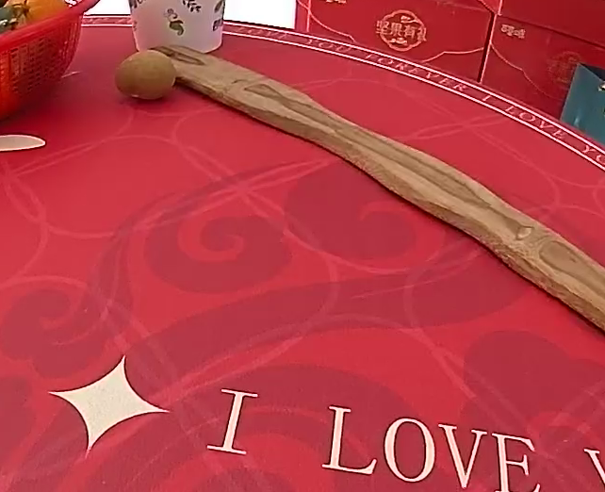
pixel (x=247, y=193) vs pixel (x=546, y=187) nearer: pixel (x=247, y=193)
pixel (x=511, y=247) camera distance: 19 cm
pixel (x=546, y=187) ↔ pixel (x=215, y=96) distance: 15 cm
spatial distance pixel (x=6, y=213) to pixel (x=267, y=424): 13 cm
